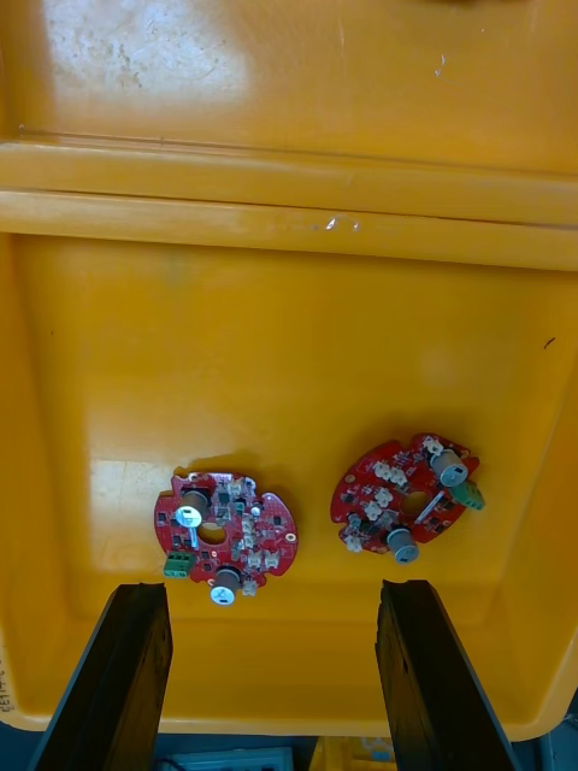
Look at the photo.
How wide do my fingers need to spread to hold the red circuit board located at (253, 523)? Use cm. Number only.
9
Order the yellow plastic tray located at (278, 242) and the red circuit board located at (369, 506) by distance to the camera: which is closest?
yellow plastic tray
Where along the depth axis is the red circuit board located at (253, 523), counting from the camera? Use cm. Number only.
28
